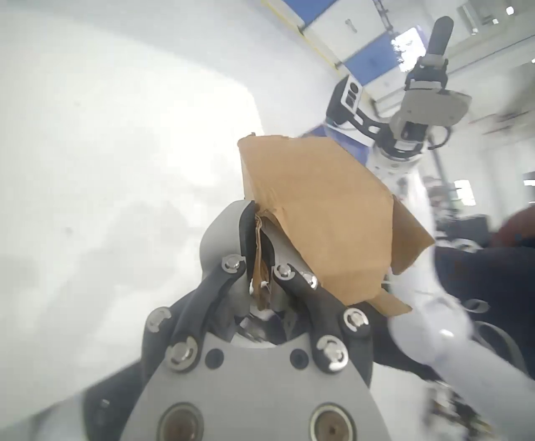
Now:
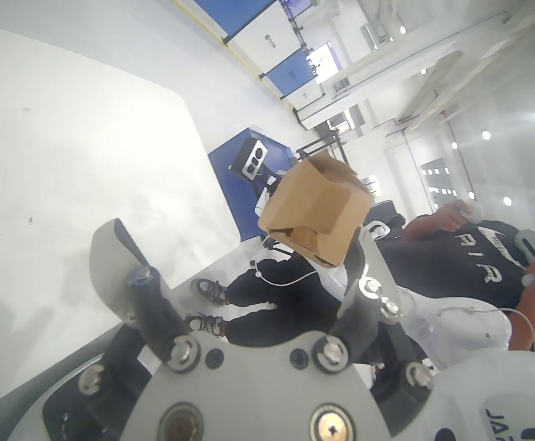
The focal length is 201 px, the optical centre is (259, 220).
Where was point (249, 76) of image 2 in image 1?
[324, 65]
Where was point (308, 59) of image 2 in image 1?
[393, 44]
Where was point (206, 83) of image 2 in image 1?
[277, 74]
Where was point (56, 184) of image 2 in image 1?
[104, 190]
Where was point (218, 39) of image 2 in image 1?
[294, 28]
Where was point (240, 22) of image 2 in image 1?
[318, 8]
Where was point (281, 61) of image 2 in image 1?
[362, 47]
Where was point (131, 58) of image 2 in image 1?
[207, 52]
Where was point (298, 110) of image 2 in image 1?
[377, 101]
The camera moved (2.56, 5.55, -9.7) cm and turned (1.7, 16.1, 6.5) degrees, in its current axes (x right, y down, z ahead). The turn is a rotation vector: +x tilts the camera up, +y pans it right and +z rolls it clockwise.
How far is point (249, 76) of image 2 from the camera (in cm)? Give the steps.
In image 1: (324, 65)
Lens distortion: too large to triangulate
Estimated depth ≈ 395.6 cm
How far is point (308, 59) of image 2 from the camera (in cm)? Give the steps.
In image 1: (393, 44)
Lens distortion: too large to triangulate
Estimated depth ≈ 434.9 cm
